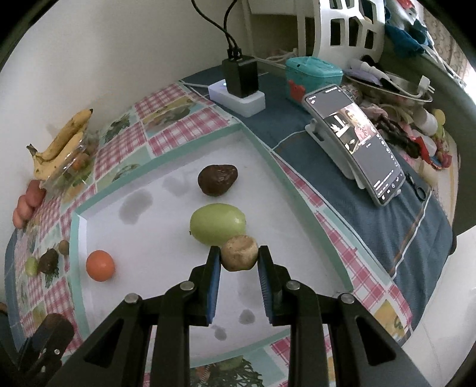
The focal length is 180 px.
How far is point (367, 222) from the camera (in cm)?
16.8
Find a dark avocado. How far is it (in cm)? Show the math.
Location: (217, 180)
Endpoints: (197, 181), (236, 180)
Size in the image = √((236 − 197)² + (181 − 180)²) = 39 px
Actual size ≈ 4.2 cm
Depth = focal length × actual size ÷ size in the image = 180 × 4.2 ÷ 39 = 19.4 cm
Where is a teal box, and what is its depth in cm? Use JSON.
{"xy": [312, 76], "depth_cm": 20.4}
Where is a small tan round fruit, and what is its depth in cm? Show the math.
Location: (240, 252)
Endpoints: (238, 235), (241, 270)
Size in the image = √((241 − 238)² + (270 − 235)²) = 35 px
Actual size ≈ 2.3 cm
Depth = focal length × actual size ÷ size in the image = 180 × 2.3 ÷ 35 = 11.8 cm
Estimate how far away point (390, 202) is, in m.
0.17
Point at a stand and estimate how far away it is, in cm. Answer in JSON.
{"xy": [331, 150], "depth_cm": 22.0}
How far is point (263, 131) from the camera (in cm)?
25.6
